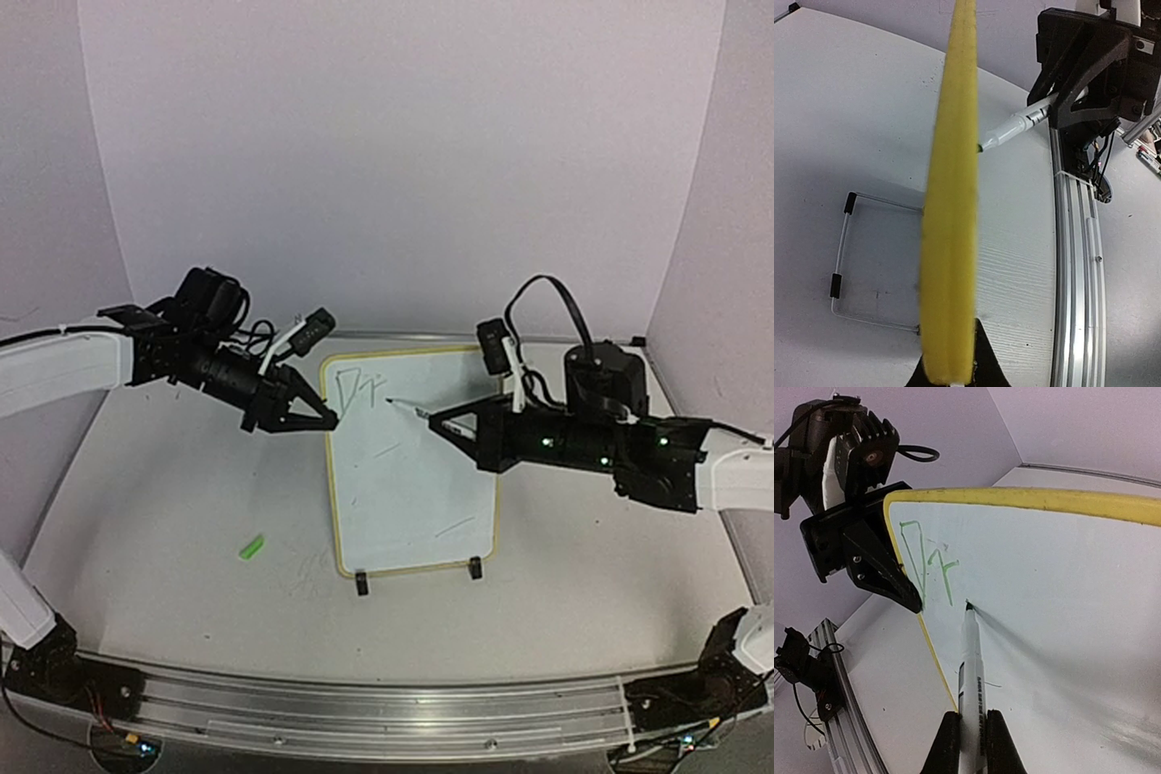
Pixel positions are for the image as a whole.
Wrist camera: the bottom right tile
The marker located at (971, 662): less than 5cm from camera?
No
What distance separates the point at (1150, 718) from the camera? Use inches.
3.2in
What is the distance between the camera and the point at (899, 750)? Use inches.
14.2in
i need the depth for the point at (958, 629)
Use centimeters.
16.6cm
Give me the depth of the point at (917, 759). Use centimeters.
33.8cm
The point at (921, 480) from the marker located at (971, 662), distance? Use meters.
0.660m
